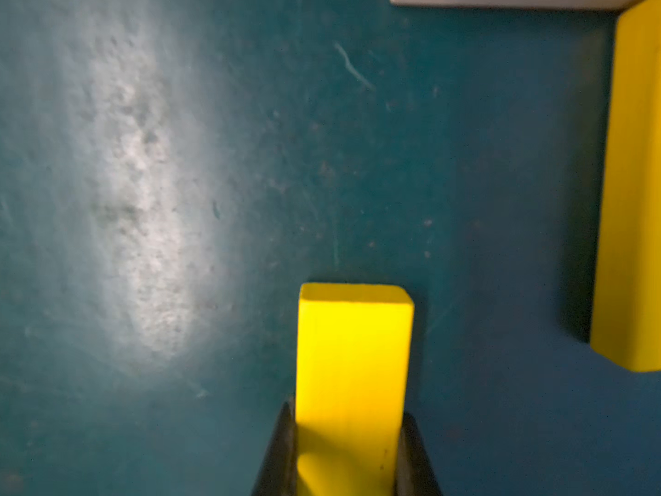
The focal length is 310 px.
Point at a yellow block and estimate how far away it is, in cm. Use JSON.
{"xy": [355, 320], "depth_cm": 7.6}
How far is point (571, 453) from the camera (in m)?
0.109
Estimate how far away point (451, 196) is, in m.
0.090
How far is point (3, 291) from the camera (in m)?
0.088
